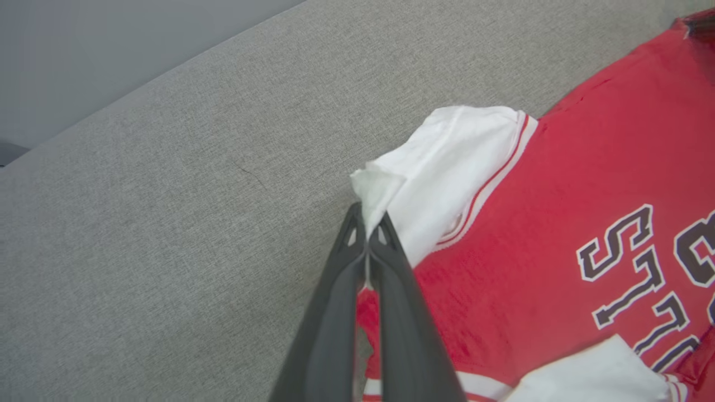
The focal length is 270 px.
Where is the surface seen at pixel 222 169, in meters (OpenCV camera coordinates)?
(-0.095, -0.016, 0.192)

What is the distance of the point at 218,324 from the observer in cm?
16.8

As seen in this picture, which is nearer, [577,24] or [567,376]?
[567,376]

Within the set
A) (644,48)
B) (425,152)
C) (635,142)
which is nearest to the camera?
(425,152)

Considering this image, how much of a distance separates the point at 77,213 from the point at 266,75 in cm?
17.1

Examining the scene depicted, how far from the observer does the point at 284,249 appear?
17.8 cm

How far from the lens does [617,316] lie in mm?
171

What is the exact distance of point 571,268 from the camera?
0.174m

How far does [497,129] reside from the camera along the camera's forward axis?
0.520 feet

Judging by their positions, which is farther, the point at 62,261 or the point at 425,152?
the point at 62,261

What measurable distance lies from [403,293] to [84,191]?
0.817 feet

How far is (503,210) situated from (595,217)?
2.59 inches

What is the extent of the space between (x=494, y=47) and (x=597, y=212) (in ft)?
0.480

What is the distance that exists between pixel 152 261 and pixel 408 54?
9.42 inches

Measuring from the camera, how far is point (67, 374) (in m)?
0.162

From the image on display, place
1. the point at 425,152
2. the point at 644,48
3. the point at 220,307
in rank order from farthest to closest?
the point at 644,48
the point at 220,307
the point at 425,152

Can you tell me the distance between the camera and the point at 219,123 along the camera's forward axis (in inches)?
8.00

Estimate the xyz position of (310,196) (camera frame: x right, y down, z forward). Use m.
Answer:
(-0.031, 0.003, 0.186)

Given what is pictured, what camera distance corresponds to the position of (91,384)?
160 mm

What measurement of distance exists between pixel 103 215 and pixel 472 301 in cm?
25.8

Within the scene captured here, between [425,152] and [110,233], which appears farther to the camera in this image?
[110,233]

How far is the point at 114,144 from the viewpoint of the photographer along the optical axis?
0.204m

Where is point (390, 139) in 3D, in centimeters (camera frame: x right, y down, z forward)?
(2.4, -3.8, 19.6)
